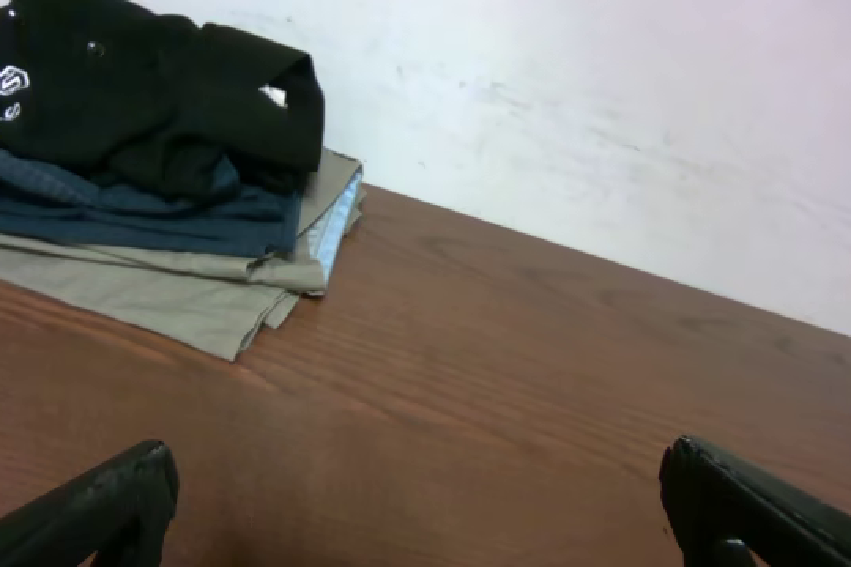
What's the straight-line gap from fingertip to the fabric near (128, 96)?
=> 36.2 cm
